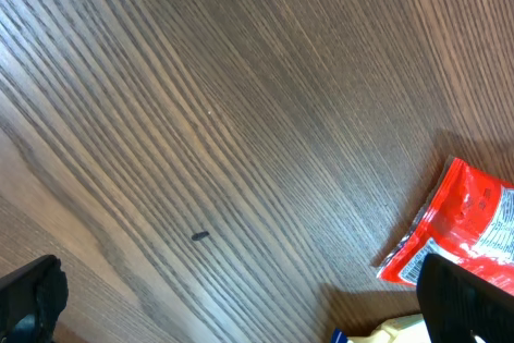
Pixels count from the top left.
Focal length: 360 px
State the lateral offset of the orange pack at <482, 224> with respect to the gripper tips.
right 0.164 m
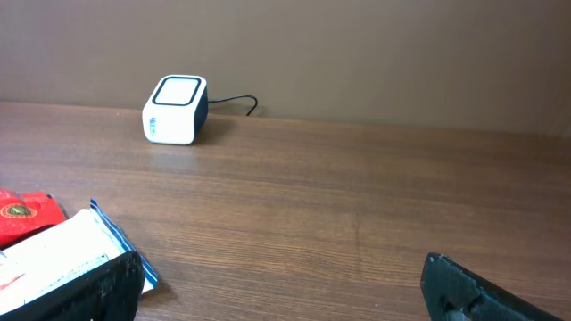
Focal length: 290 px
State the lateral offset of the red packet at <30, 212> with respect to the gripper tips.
left 0.269 m
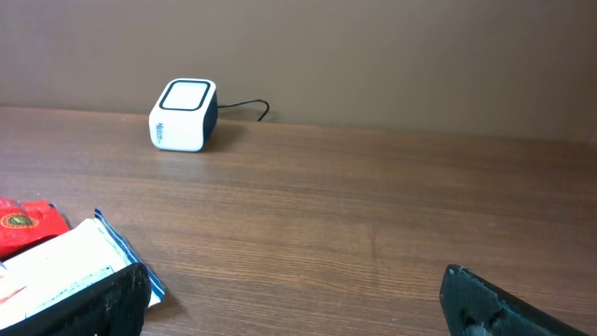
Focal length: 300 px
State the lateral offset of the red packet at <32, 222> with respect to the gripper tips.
left 0.270 m
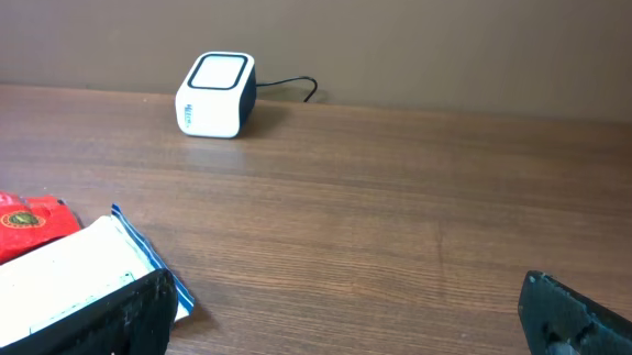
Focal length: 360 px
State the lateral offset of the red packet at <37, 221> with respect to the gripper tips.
left 0.269 m
